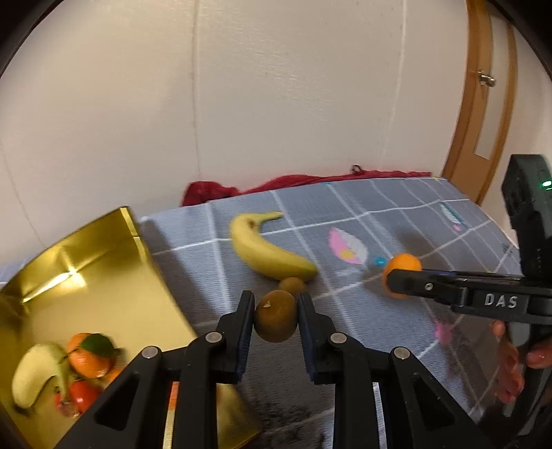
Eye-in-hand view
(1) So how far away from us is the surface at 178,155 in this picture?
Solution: around 27.9 cm
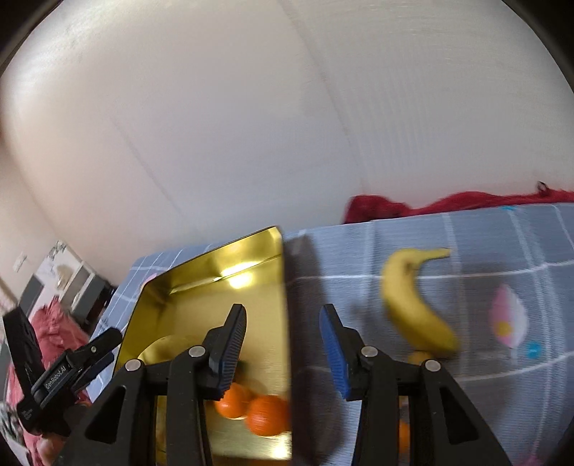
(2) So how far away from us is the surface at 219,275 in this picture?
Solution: around 33.5 cm
